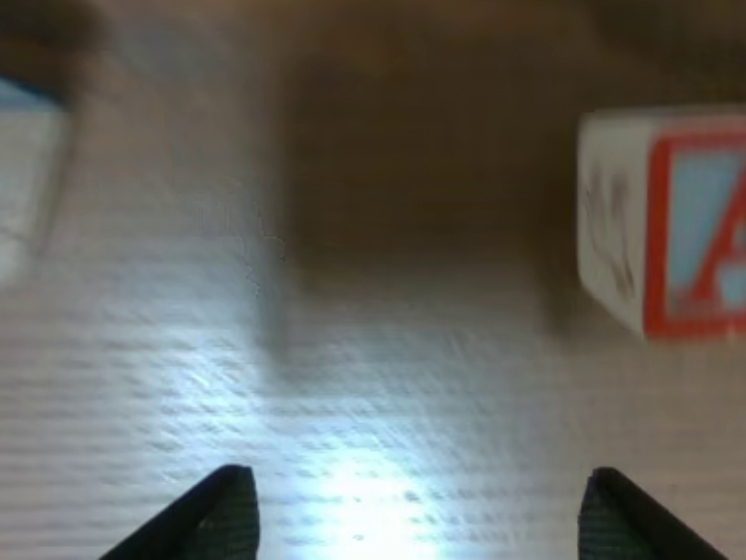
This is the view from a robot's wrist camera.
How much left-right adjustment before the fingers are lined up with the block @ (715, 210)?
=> 4.0 cm to the right.
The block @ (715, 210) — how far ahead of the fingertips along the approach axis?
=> 0.6 cm.
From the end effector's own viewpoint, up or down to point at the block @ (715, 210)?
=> Up.
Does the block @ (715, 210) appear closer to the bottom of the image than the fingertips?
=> No.
